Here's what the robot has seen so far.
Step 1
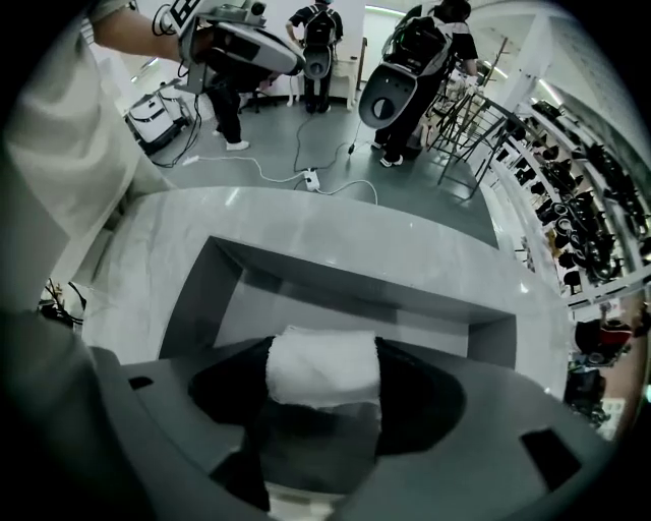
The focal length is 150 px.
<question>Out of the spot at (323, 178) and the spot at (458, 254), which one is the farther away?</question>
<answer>the spot at (323, 178)</answer>
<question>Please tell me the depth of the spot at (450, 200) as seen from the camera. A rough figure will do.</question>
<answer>115 centimetres</answer>
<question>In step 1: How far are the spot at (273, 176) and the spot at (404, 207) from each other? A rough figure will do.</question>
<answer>110 centimetres</answer>
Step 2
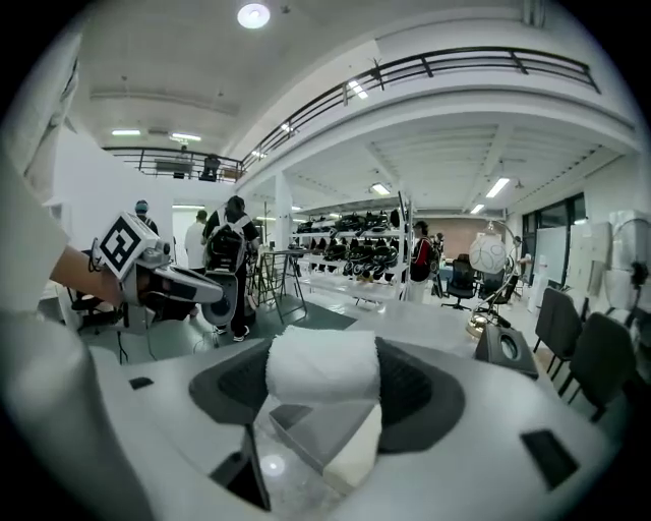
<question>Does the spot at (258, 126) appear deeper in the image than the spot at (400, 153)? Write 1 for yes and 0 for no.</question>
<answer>1</answer>
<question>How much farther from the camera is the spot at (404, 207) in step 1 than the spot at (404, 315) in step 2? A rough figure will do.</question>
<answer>48 centimetres</answer>
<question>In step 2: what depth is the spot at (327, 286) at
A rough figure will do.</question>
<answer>231 centimetres</answer>
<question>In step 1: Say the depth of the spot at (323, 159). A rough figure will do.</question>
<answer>124 centimetres</answer>
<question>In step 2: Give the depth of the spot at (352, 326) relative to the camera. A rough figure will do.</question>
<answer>54 centimetres</answer>
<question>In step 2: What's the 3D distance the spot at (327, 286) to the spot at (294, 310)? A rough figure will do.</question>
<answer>61 centimetres</answer>
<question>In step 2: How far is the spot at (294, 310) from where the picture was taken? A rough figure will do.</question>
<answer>221 centimetres</answer>
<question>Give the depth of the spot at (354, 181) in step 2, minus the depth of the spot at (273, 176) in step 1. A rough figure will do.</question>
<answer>225 centimetres</answer>
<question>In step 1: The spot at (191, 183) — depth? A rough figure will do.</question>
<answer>118 centimetres</answer>
